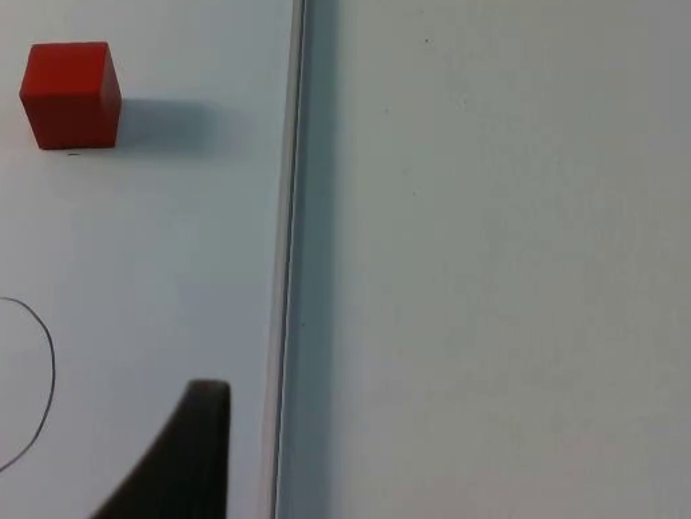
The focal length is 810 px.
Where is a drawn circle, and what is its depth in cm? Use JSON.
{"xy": [36, 413], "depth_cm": 42.1}
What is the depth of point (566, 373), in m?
0.417
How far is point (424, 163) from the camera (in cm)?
52.0
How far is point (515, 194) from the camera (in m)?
0.498
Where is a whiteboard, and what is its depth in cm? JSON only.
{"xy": [170, 240], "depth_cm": 49.0}
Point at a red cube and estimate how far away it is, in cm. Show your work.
Pixel: (72, 94)
Opposite edges: (68, 42), (71, 149)
Apparent size = √((71 - 68)² + (149 - 42)²) = 107 px
Physical size ≈ 6.9 cm
Distance = focal length × physical size / apparent size = 810 × 6.9 / 107 = 52.2 cm
